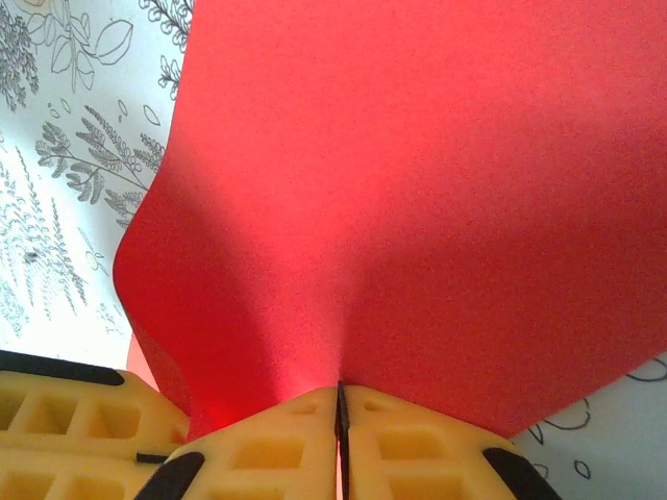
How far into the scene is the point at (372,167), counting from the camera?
6.9 cm
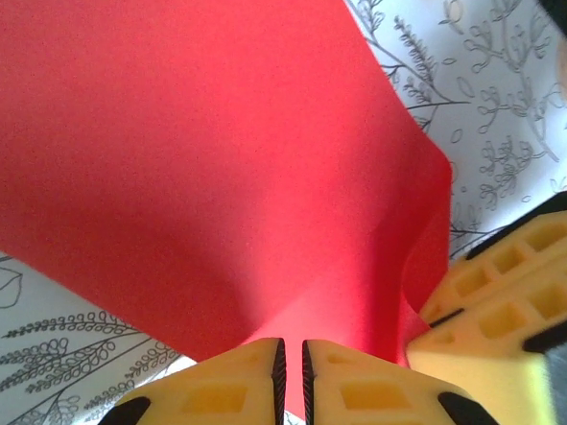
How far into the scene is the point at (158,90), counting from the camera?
8.3 cm
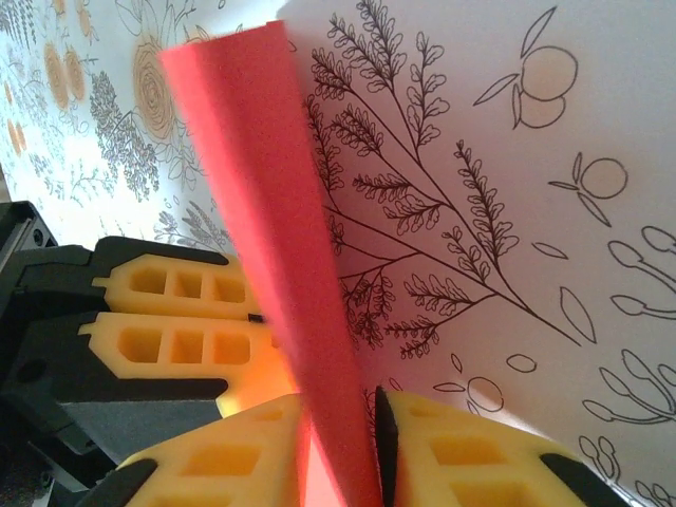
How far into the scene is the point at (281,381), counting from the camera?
11.6 cm
